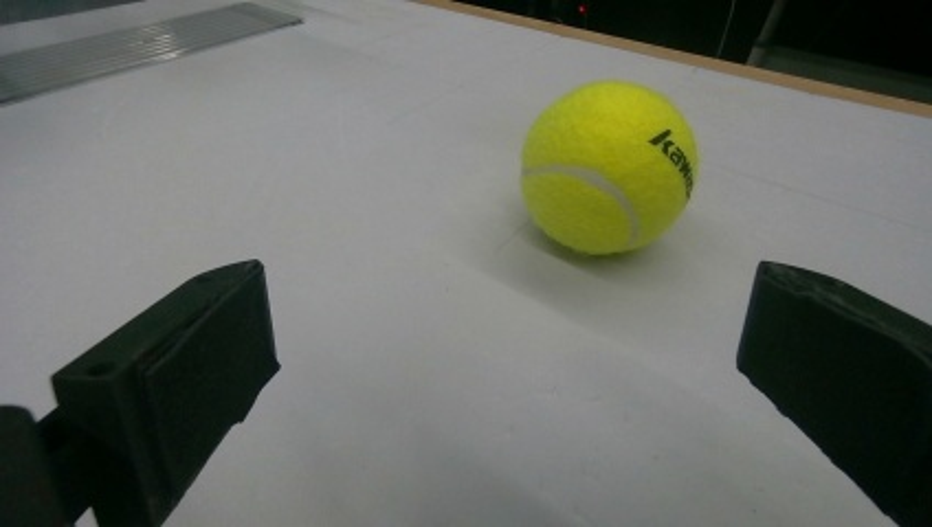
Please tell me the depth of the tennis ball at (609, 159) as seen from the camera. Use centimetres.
15.6

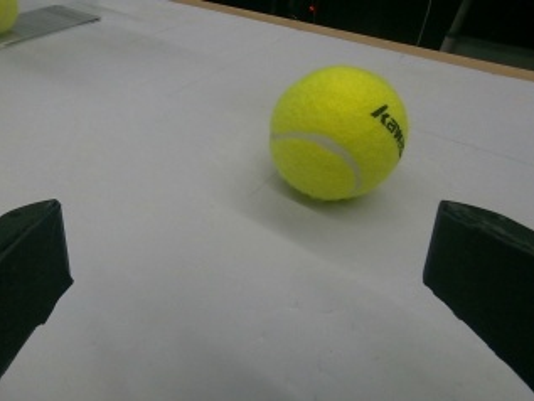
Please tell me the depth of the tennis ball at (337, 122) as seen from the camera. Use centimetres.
15.5

